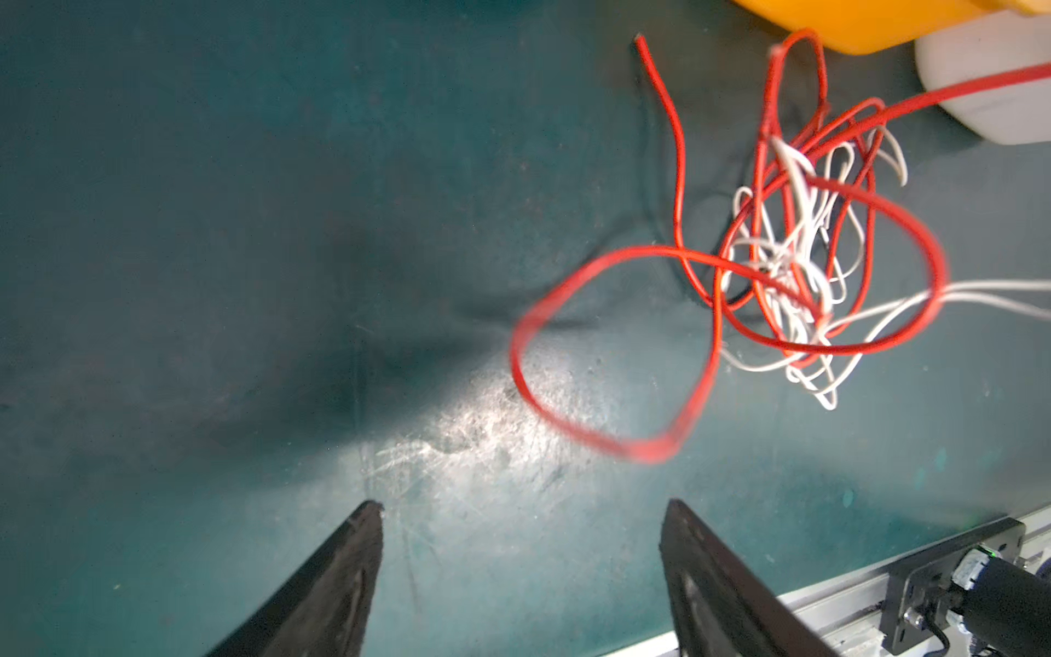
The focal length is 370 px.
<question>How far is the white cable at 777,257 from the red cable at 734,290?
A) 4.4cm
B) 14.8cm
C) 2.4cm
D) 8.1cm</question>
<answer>C</answer>
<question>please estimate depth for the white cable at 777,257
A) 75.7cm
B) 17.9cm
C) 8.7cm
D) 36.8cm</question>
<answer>B</answer>
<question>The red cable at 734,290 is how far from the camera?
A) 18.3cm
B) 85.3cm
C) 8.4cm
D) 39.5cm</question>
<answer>A</answer>
